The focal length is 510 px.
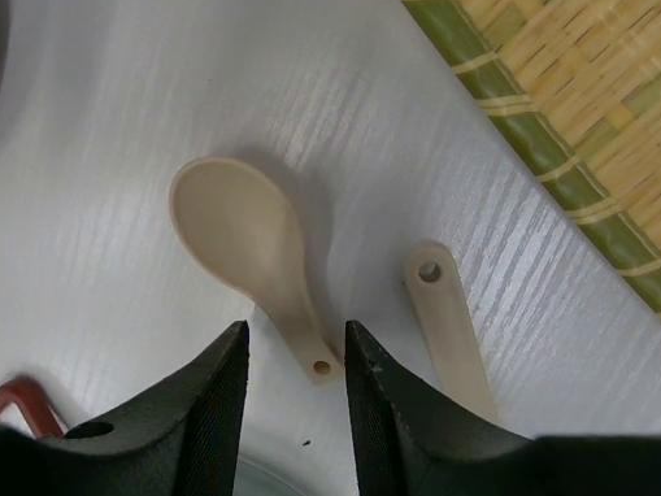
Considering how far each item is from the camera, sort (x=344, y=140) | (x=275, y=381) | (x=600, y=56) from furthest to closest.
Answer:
(x=275, y=381) > (x=344, y=140) > (x=600, y=56)

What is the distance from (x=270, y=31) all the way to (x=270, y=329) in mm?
85

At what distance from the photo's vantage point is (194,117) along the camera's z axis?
0.143 m

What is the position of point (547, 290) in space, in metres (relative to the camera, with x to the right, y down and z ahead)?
(0.059, 0.012, 0.141)

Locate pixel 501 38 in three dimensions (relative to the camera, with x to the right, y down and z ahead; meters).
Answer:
(0.038, -0.047, 0.117)

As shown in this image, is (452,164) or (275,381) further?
(275,381)

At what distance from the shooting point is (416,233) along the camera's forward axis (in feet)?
0.467

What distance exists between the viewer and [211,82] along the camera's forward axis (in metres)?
0.140

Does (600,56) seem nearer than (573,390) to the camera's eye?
Yes

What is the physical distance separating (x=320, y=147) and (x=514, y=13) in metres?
0.056

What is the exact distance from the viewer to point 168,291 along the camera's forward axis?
0.158m

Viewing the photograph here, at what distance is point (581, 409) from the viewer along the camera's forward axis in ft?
0.485

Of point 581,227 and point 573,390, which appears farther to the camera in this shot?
point 573,390

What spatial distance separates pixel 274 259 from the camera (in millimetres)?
146

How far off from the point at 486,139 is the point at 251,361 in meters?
0.095

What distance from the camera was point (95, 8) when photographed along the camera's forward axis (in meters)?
0.140

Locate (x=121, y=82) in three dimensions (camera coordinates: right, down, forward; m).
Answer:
(-0.060, -0.048, 0.144)

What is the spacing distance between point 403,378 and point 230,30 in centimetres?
10.0

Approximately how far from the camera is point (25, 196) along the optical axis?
0.157 meters

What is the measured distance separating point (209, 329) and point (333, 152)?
67 mm

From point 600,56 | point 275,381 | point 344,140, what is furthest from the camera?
point 275,381

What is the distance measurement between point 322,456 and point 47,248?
4.44 inches

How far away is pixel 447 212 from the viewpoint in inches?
5.50
